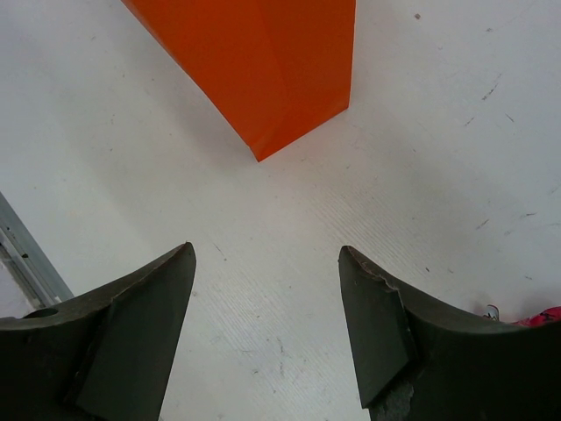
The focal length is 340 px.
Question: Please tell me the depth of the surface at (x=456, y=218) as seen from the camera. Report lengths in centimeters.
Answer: ~33.4 centimeters.

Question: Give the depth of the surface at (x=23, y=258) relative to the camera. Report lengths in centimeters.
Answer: ~39.2 centimeters.

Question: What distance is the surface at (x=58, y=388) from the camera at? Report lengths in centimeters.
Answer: ~6.2 centimeters.

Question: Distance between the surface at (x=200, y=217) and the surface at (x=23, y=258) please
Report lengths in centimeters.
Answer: ~21.8 centimeters.

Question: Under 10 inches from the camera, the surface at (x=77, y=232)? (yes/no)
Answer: No.

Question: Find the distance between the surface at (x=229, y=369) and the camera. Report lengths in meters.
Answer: ~0.343 meters.

